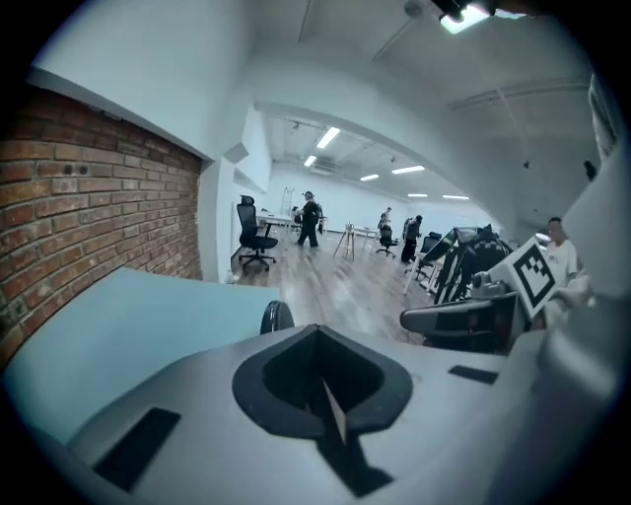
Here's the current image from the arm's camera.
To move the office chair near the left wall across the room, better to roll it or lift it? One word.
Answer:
Roll
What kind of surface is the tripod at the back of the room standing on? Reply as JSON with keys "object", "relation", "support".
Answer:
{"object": "tripod", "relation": "on", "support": "wood-look floor"}
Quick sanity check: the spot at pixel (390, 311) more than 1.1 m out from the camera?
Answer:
Yes
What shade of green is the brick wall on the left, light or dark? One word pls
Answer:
Red
